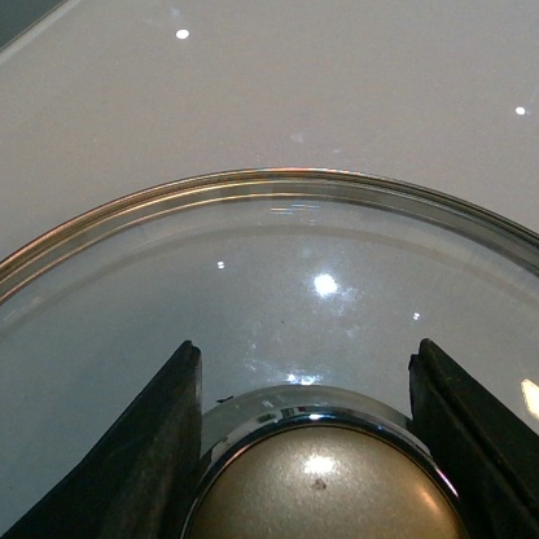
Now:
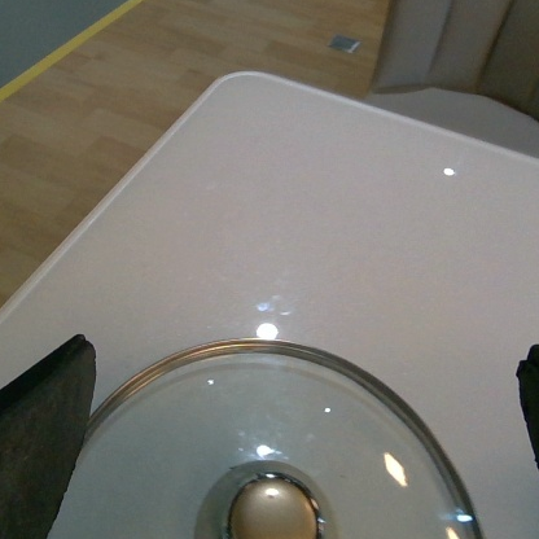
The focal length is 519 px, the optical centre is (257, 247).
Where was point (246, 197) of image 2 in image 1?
[275, 4]
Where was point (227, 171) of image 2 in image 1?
out of view
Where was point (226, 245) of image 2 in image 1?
[238, 61]
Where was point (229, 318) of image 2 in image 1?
[238, 156]
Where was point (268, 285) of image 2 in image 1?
[308, 110]
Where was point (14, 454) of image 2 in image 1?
on the gripper
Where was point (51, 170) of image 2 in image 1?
hidden
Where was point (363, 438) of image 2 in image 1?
[506, 355]
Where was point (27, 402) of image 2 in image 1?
on the gripper
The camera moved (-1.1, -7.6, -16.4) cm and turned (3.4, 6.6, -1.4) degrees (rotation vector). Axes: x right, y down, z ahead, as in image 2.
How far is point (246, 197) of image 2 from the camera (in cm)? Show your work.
In image 1: (275, 4)
Lens distortion: small
Without the rotation = (275, 4) rotated by (-3.4, -6.6, 1.4) degrees = (221, 40)
Parallax in y = 40 - 197 = -157 px
Pixels from centre = 40 - 247 = -207 px
Depth = (focal length · move down - pixels from centre · move ahead) / parallax = (519 · (-7.6) - (-207) · (-16.4)) / (-157) = (-3944.4 - 3394.8) / (-157) = -7339.2 / (-157) = 46.7 cm
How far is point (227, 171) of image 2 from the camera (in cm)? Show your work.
In image 1: out of view, so can't triangulate
Depth by eye ≈ 48.4 cm
